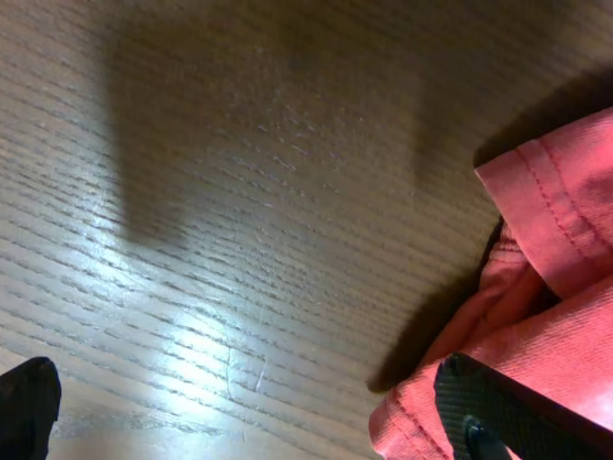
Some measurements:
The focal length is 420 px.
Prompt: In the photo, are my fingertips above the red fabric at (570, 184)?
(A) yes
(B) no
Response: (B)

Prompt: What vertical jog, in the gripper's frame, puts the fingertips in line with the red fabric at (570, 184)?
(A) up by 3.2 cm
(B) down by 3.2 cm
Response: (A)

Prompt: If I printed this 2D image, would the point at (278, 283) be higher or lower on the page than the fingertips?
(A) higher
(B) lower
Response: (A)

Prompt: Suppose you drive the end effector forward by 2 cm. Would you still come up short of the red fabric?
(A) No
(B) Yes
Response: (B)

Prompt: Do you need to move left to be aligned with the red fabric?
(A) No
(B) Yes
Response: (A)

